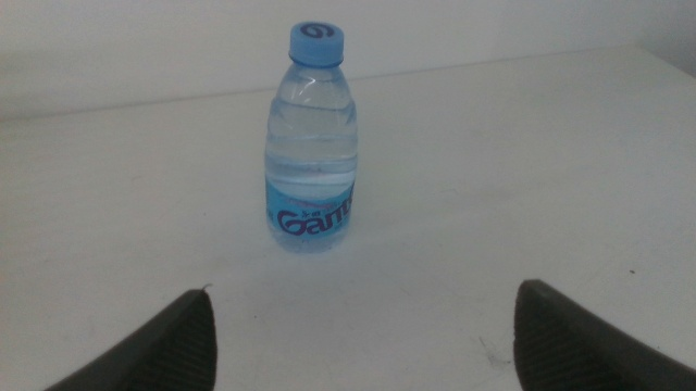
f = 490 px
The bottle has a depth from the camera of 30.1 cm.
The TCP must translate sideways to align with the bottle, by 2.5 cm left.
